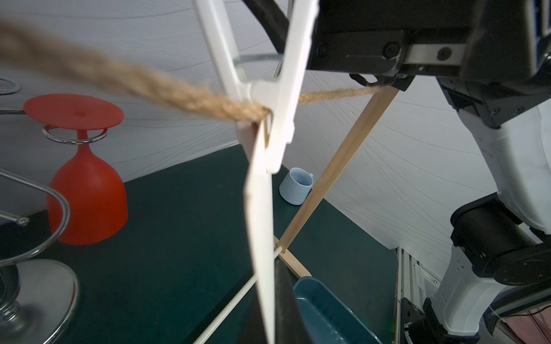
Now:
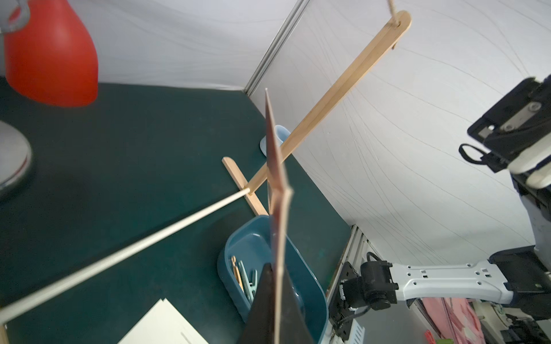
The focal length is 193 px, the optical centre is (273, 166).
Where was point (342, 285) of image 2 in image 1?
[407, 331]
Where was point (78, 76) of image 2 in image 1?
[111, 211]
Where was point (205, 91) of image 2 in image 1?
[217, 155]
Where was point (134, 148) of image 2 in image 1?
[166, 240]
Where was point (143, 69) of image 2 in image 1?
[160, 157]
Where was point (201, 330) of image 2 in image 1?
out of view
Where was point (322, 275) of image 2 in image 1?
[381, 325]
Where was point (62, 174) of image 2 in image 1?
[106, 293]
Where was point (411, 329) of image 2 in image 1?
out of view
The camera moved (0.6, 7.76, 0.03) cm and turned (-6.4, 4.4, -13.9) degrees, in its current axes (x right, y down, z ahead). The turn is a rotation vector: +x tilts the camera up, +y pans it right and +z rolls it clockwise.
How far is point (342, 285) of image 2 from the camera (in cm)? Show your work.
In image 1: (407, 331)
Lens distortion: small, but non-square pixels can throw off triangulation
Depth by eye ≈ 53.3 cm
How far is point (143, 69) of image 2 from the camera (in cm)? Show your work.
In image 1: (160, 157)
Lens distortion: small, but non-square pixels can throw off triangulation
Depth by eye ≈ 51.3 cm
